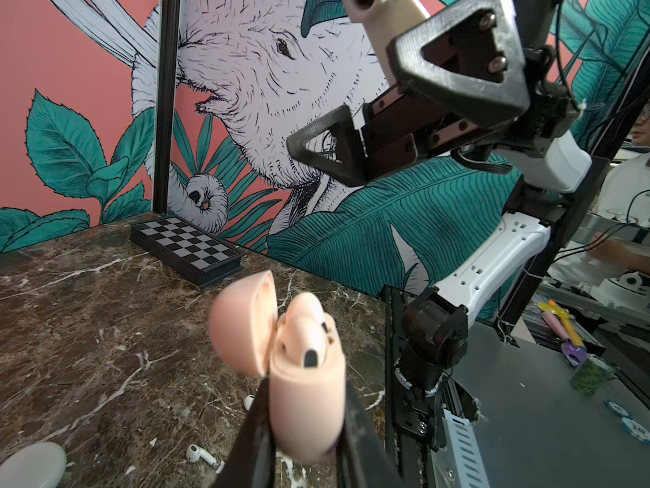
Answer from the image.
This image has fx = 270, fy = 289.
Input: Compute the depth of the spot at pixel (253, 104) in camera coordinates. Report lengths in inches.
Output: 27.6in
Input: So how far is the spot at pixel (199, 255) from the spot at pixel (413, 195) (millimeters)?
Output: 519mm
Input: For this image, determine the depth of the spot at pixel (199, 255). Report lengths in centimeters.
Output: 56.6cm
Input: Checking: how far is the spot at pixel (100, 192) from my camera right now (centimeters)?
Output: 64.4cm
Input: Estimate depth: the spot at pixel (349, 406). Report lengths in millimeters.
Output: 80mm
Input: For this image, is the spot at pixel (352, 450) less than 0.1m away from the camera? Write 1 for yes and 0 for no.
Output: 1
